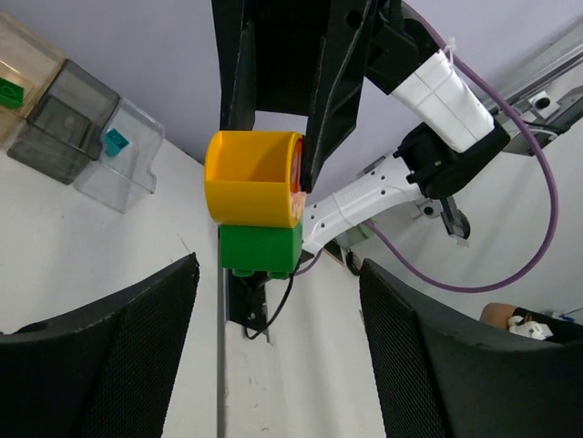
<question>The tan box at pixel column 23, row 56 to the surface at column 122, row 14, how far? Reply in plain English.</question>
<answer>The estimated distance from the surface at column 122, row 14 to the tan box at pixel column 23, row 56 is 16.5cm.</answer>
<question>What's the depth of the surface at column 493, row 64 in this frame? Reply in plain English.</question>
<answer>From where the picture was taken, the surface at column 493, row 64 is about 73.8cm away.</answer>
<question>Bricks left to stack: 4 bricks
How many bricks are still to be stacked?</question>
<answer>4 bricks</answer>
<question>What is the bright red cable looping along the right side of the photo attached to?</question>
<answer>The cable is purple, not red; it runs along the robot arm.</answer>
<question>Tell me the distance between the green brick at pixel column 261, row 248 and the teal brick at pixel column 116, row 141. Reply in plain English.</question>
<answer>The green brick at pixel column 261, row 248 and the teal brick at pixel column 116, row 141 are 48.6cm apart.</answer>
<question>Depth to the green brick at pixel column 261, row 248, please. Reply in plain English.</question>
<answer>The green brick at pixel column 261, row 248 lies at roughly 14.5cm from the camera.</answer>
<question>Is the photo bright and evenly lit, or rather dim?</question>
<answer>It is rather dim, with the dark gripper parts showing little detail.</answer>
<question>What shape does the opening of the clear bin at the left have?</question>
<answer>Roughly rectangular</answer>
